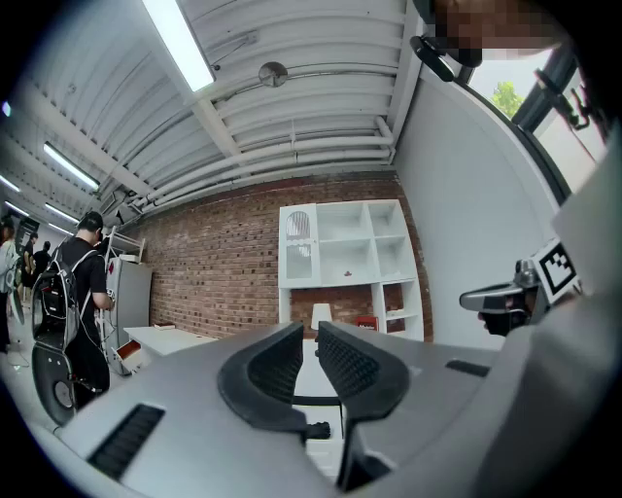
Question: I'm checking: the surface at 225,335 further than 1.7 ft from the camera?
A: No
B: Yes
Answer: B: Yes

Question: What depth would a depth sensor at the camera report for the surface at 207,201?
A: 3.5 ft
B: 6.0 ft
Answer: B: 6.0 ft

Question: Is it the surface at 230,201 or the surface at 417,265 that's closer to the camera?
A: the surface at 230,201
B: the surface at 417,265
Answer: B: the surface at 417,265

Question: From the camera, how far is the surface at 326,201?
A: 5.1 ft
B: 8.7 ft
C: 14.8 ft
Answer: A: 5.1 ft

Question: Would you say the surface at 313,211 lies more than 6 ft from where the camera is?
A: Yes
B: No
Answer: B: No

